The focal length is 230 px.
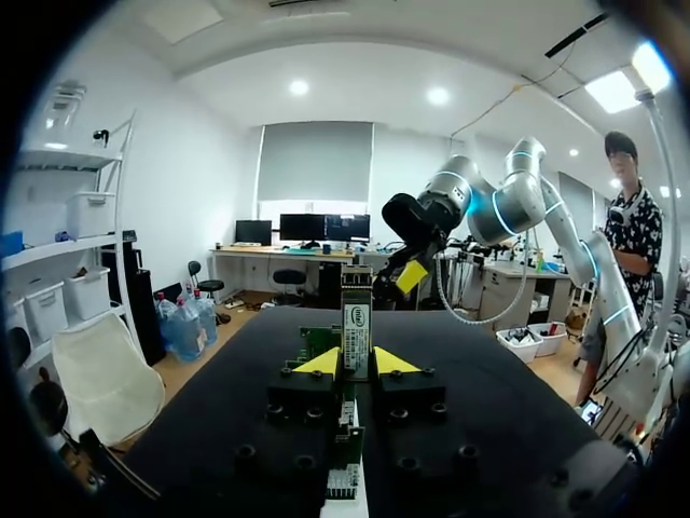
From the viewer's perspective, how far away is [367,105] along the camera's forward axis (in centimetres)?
232.6

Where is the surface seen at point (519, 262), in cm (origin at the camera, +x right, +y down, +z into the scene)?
(211.1, -1.6, 238.2)

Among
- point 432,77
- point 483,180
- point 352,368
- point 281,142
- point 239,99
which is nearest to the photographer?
point 352,368

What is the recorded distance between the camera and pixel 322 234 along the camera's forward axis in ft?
9.138

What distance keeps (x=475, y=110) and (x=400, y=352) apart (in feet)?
9.580

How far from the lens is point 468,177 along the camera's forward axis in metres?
0.404

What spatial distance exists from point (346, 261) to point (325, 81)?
1978 millimetres

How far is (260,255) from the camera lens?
8.011ft

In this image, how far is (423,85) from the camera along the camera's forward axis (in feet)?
5.736

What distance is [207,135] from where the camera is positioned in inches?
76.72

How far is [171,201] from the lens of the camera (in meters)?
1.655

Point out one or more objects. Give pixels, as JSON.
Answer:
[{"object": "optical module", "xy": [356, 317]}]

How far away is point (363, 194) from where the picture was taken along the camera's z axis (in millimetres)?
2999

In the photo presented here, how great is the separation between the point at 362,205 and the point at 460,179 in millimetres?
2728

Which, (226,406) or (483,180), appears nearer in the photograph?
(226,406)

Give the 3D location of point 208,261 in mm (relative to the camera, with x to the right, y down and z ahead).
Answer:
(-1842, -29, 2419)

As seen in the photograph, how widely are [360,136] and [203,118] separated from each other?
2142 millimetres

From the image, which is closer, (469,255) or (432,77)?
(432,77)
